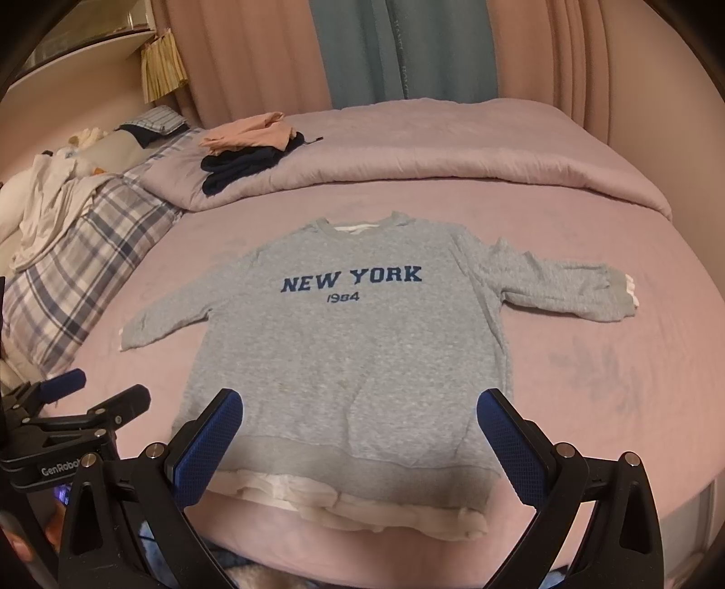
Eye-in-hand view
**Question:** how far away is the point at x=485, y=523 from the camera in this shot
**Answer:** 17.6 centimeters.

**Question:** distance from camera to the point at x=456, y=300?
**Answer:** 33.9 centimeters.

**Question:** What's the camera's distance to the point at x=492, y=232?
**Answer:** 44.6 centimeters.

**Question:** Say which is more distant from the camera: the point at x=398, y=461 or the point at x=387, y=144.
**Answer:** The point at x=387, y=144.

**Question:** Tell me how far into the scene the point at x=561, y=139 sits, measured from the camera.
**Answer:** 60.6 centimeters.

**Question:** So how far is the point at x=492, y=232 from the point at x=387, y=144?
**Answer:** 40.1 centimeters.

